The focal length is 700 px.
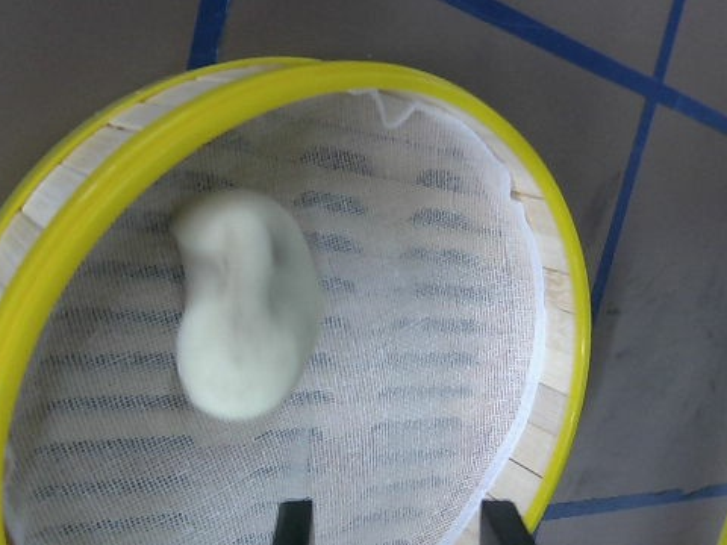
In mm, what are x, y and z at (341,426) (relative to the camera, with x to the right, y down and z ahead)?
(-9, 59, 269)

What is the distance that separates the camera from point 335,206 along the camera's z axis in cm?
24.7

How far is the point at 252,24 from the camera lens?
23.5 cm

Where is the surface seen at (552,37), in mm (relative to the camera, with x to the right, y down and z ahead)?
(84, -105, 316)

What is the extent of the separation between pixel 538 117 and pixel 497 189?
3.07 inches

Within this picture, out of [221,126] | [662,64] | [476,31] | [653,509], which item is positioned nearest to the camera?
[221,126]

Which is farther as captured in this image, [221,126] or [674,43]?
[674,43]

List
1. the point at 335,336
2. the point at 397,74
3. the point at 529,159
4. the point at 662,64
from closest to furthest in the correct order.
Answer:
the point at 397,74 < the point at 529,159 < the point at 335,336 < the point at 662,64

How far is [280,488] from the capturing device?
25.9cm

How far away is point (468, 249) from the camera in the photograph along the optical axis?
10.73 inches

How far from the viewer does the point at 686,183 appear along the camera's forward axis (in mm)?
401

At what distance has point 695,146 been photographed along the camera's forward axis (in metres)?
0.40

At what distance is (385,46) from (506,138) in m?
0.07

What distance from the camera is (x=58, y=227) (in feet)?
0.51

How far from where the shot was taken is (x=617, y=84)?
349mm

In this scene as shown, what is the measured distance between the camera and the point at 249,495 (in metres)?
0.25

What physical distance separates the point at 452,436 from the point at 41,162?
188mm

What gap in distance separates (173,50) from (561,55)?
0.18 metres

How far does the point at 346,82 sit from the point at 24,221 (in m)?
0.09

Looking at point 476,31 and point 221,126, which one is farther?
point 476,31

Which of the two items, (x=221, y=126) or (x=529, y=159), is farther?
(x=529, y=159)

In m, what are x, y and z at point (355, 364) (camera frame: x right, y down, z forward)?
(-0.003, 0.035, 0.268)

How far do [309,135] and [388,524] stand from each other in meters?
0.16
